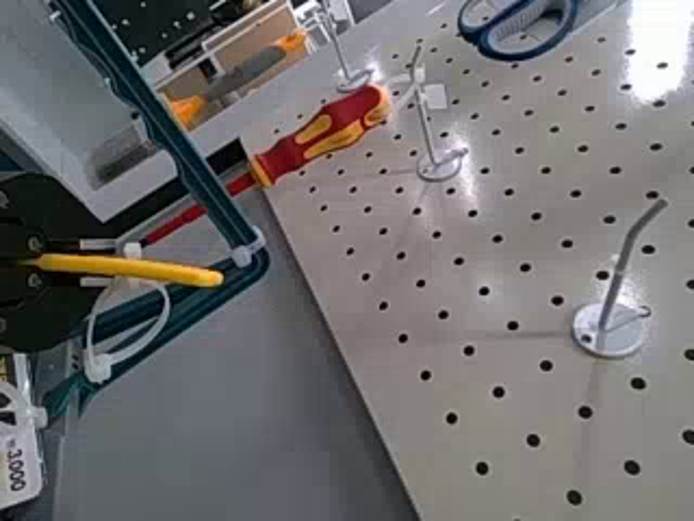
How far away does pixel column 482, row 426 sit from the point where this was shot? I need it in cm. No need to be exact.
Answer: Approx. 25 cm
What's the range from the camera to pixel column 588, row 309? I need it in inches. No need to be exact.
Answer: Approx. 11 in
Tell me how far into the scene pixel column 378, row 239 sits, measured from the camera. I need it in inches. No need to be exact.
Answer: Approx. 14 in
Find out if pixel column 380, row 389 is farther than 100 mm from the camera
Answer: Yes
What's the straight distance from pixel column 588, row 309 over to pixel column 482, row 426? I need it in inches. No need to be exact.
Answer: Approx. 3 in
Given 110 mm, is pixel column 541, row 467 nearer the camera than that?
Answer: No
